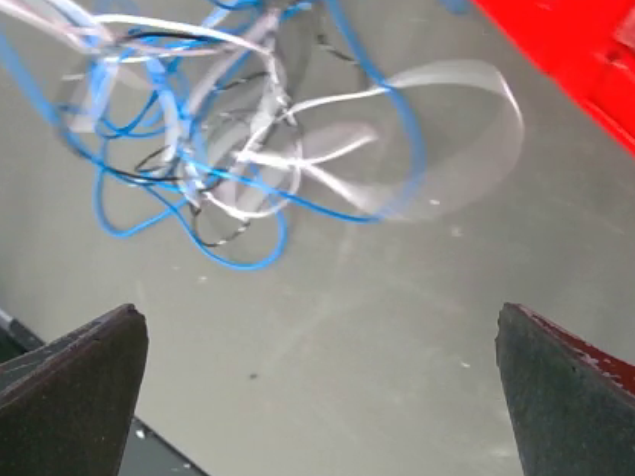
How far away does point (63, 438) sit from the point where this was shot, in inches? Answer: 4.0 inches
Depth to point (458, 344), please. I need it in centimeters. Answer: 26.3 centimeters
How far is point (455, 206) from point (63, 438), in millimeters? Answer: 197 millimeters
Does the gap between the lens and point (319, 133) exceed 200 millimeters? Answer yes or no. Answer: yes
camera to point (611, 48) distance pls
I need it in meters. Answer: 0.186 meters
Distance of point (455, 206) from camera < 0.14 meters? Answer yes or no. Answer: no
